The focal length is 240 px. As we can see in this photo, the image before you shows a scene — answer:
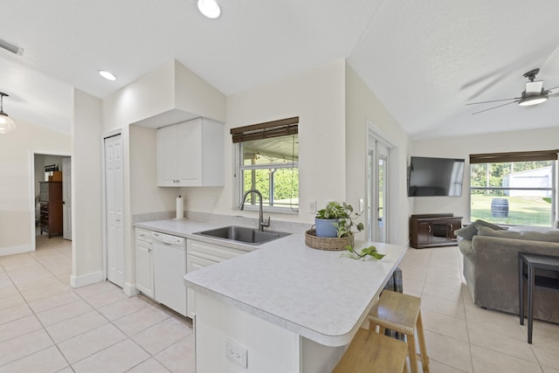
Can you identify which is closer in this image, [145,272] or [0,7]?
[0,7]

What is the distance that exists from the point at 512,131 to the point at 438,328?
5.21 metres

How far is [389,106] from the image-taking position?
3246mm

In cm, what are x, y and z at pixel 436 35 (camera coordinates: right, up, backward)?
(127, 122, -194)

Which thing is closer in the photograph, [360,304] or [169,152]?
[360,304]

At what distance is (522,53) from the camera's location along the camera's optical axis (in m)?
2.51

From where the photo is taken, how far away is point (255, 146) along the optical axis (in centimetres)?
277

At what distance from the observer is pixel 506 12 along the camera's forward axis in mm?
1821

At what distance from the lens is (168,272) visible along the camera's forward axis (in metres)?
2.42

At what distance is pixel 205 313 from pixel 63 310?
257cm

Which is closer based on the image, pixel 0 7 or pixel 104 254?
pixel 0 7

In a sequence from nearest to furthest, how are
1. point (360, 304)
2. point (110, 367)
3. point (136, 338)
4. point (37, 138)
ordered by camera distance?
point (360, 304) → point (110, 367) → point (136, 338) → point (37, 138)

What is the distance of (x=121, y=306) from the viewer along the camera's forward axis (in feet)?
8.64

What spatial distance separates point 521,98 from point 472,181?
9.29 feet

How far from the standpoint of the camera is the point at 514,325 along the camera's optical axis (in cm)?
229

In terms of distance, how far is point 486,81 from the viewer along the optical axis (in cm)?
306

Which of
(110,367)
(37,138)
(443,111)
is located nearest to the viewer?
(110,367)

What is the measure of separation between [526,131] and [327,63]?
5617 mm

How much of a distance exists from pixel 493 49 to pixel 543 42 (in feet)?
2.00

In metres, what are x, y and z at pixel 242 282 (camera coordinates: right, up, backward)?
(-0.17, -0.43, -1.08)

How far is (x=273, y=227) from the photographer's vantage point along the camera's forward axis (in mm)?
2410

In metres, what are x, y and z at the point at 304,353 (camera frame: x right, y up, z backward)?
(0.09, -0.59, -0.86)

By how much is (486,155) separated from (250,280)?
6.47 m
